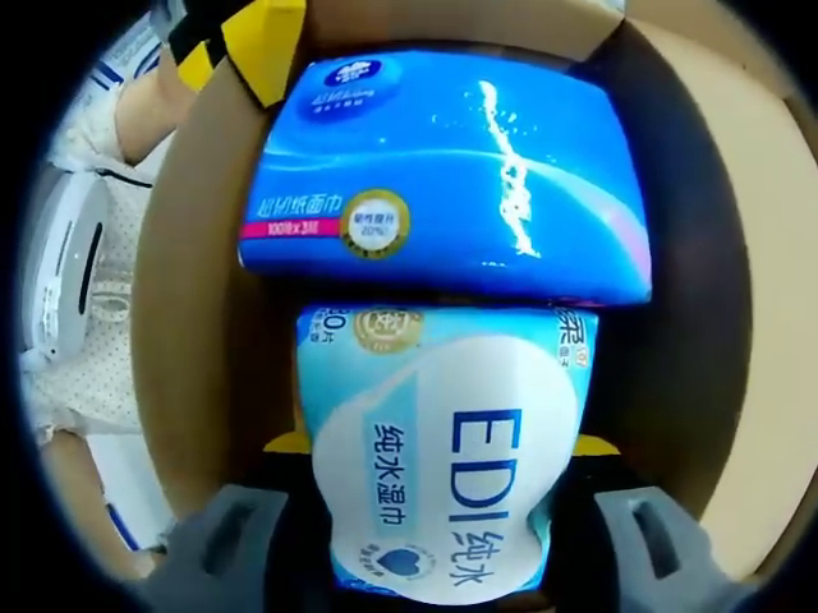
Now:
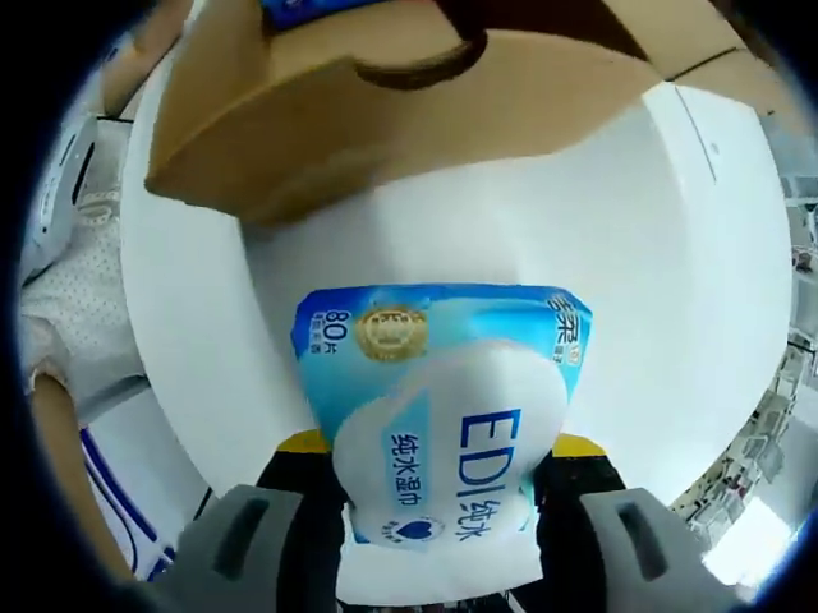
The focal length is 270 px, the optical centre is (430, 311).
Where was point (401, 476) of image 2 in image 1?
moved
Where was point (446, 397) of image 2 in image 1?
moved
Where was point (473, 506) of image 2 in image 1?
moved
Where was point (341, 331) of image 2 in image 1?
moved
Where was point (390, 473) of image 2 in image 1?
moved
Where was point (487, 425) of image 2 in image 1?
moved
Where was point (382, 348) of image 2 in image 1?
moved
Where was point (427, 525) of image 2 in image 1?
moved
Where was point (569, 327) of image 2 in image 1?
moved
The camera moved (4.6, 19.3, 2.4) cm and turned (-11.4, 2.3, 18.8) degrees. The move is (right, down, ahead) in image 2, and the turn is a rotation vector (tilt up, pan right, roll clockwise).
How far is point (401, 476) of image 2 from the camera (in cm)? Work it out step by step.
Match in image 1: it moved, so can't triangulate
Depth: about 6.6 cm
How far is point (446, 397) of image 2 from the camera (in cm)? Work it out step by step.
Match in image 1: it moved, so can't triangulate
Depth: about 6.4 cm
